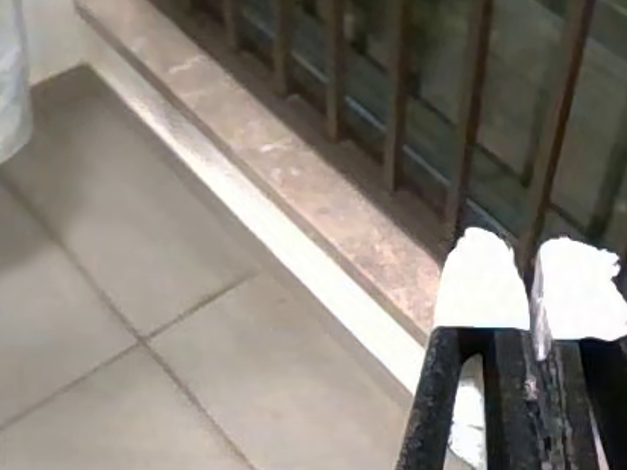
How far does point (163, 179) lie from the point of view of this shot? Measure in feet. Return JSON. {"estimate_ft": 6.3}
How far does point (418, 46) lie from the point of view of this shot? Measure in feet. Return JSON. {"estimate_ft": 4.0}
How far does point (554, 169) lie from the point of view of this shot? Measure in feet. Return JSON. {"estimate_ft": 3.6}
How far does point (40, 164) lie from the point of view of this shot? Measure in feet. Return JSON. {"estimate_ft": 6.4}
How far does point (225, 408) lie from the point of view of this shot? Measure in feet. Return JSON. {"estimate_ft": 5.2}
How far does point (343, 463) lie from the point of view of this shot? Measure in feet. Return JSON. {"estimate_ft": 4.9}
Range to point (516, 137)? Measure in feet. Return JSON. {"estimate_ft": 3.8}
